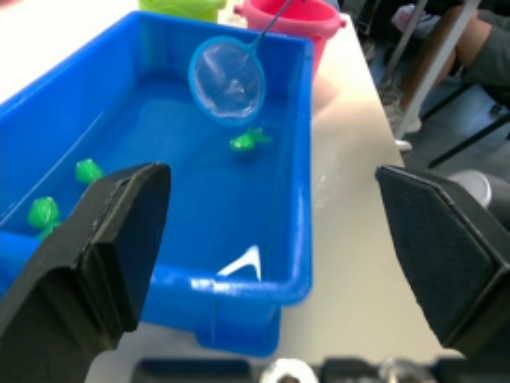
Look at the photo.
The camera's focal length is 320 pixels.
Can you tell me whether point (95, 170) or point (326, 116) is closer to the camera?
point (95, 170)
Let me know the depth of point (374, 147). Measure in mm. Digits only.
354
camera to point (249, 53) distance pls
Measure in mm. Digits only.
280
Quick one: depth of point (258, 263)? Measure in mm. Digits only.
211
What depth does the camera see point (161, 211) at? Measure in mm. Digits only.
89
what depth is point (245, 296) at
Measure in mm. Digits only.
133
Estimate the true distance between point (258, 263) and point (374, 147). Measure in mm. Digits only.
219
